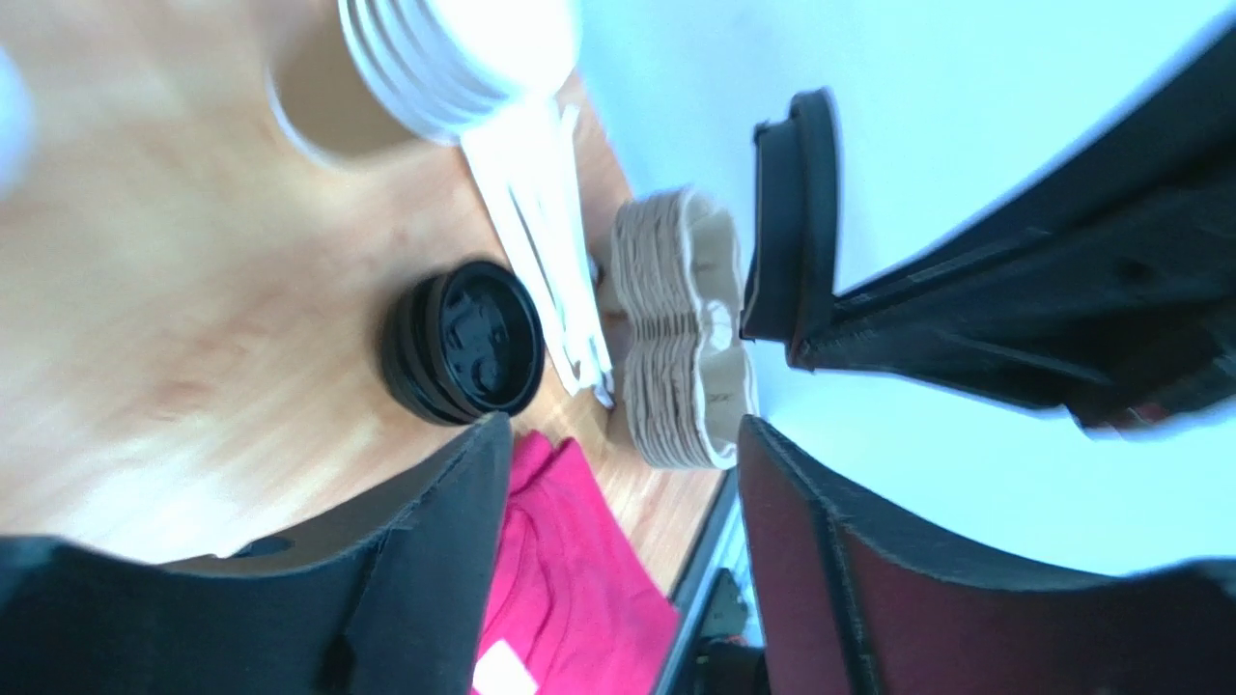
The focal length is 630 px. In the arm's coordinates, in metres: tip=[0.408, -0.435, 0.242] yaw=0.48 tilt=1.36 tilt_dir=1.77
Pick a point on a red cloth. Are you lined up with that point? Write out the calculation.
Red cloth: pixel (567, 580)
Spot straight below the gripper: (227, 496)
Gap right in the picture: about 0.211 m
Gap up in the picture: about -0.034 m
Picture right, in the arm's axes = (cos(yaw), sin(yaw)) = (cos(0.48), sin(0.48)) = (0.887, 0.462)
Picture up, in the arm's axes = (-sin(yaw), cos(yaw)) = (-0.462, 0.887)
Move = gap right * picture right + gap up * picture up = 0.211 * (0.887, 0.462) + (-0.034) * (-0.462, 0.887) = (0.203, 0.067) m
New position = tip + move = (0.408, -0.435) + (0.203, 0.067) = (0.611, -0.368) m
Length of the move = sqrt(0.203^2 + 0.067^2) = 0.214 m
Lined up (within 0.02 m)? 0.214 >= 0.02, so no
